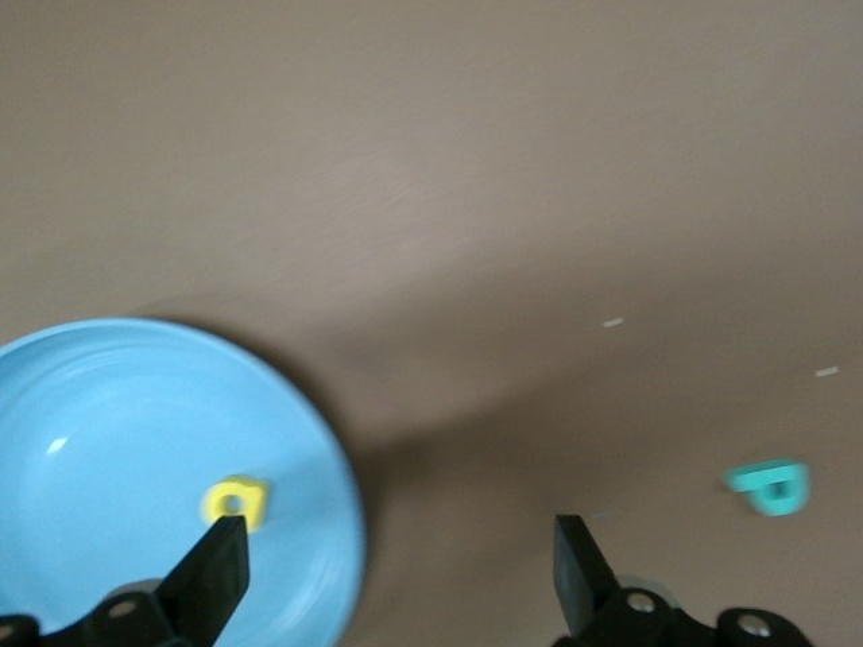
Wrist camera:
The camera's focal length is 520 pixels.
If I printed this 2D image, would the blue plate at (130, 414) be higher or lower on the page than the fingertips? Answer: higher
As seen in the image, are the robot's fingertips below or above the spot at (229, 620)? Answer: above
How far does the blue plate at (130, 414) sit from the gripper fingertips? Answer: about 150 mm
